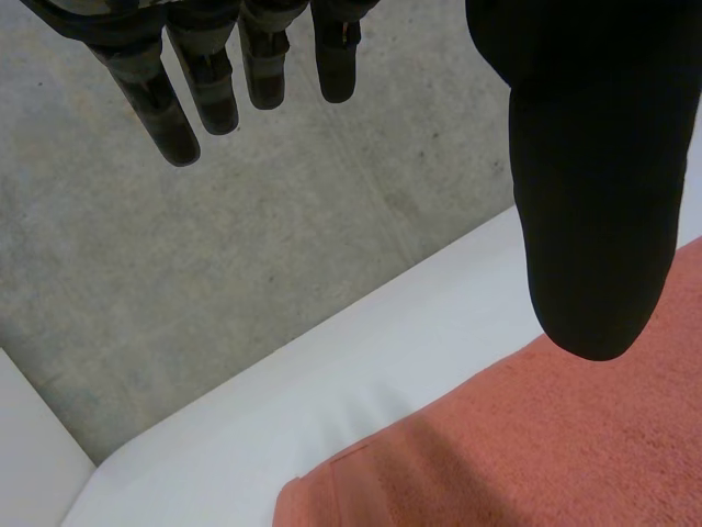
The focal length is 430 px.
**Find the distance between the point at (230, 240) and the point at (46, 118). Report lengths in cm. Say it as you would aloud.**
twenty-nine centimetres

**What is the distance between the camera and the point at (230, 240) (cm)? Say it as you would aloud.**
sixty-five centimetres

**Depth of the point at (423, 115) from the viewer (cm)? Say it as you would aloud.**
sixty-nine centimetres

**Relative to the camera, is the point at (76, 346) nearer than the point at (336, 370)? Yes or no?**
no

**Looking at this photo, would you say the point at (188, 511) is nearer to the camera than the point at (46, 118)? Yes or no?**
yes

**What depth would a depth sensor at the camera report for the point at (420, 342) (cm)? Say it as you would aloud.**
forty-three centimetres

